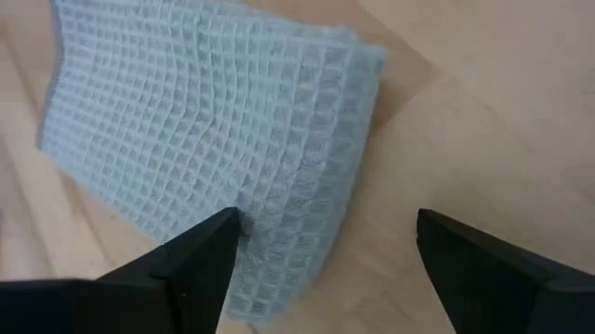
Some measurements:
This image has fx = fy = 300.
Measured left/right from the fingertips, the waffle-textured towel seen at (x=211, y=96) sits 51mm left.
Along the gripper's pointing direction, the waffle-textured towel seen at (x=211, y=96) lies ahead of the fingertips by 43mm.
